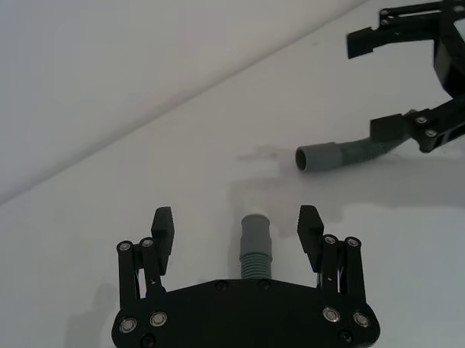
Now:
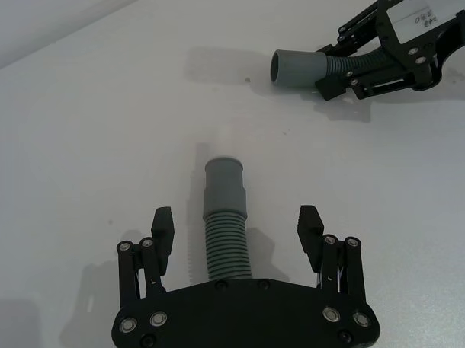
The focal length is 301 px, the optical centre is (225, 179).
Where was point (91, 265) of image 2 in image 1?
hidden
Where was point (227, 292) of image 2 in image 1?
on the gripper
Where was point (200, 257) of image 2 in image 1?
hidden
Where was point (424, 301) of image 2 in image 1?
[415, 337]
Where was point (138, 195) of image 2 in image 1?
[186, 252]
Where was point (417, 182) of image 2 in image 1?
[406, 238]
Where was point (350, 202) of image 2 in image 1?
hidden
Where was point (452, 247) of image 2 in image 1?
[438, 291]
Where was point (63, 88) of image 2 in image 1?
[133, 175]
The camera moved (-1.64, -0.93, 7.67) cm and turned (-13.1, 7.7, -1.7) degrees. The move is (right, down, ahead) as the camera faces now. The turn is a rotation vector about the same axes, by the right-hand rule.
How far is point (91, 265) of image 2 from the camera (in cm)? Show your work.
Match in image 1: hidden, so can't triangulate
Estimated depth ≈ 20.0 cm
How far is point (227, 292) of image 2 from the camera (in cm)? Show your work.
Match in image 1: it moves with the camera, so can't triangulate
Estimated depth ≈ 10.6 cm
